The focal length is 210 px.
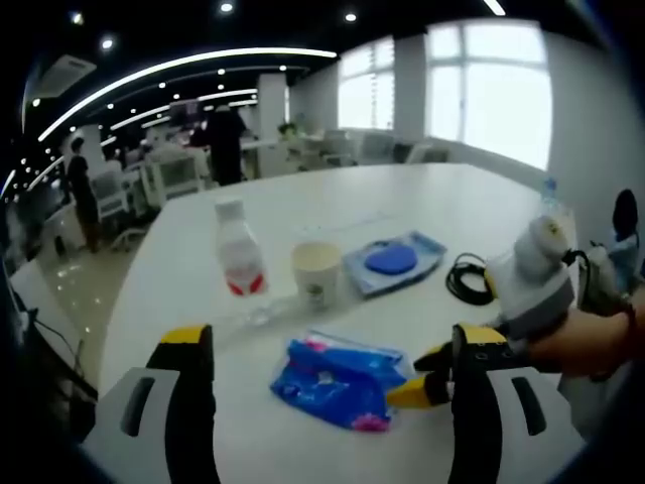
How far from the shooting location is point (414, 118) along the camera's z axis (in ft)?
8.26

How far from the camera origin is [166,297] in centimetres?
29.0

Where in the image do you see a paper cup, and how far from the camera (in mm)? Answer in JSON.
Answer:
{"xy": [316, 270], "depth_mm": 257}

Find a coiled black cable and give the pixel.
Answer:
(469, 280)

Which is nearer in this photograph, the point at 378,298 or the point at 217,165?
the point at 378,298

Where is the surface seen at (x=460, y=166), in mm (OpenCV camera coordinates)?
(1072, -576, 1475)

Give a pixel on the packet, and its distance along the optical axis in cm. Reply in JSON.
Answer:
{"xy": [338, 381], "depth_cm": 18.3}

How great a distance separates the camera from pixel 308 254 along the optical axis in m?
0.29

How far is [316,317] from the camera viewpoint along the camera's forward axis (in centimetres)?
28.4

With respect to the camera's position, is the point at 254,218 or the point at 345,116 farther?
the point at 345,116

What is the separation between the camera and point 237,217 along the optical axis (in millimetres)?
206

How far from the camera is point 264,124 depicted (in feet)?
15.47

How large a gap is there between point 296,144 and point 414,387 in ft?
11.12

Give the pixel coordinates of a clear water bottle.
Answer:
(240,257)

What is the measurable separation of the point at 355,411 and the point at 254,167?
10.826ft

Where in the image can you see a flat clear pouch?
[360, 272]

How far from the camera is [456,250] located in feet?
1.39

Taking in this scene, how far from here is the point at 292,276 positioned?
0.36 meters

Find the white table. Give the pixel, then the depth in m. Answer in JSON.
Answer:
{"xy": [403, 202], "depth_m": 0.678}

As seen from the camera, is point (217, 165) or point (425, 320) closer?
point (425, 320)

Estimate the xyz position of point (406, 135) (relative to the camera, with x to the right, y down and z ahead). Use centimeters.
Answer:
(111.6, -148.0, 276.4)

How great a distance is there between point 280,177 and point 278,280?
0.71 m

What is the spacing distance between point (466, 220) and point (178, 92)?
6576 mm
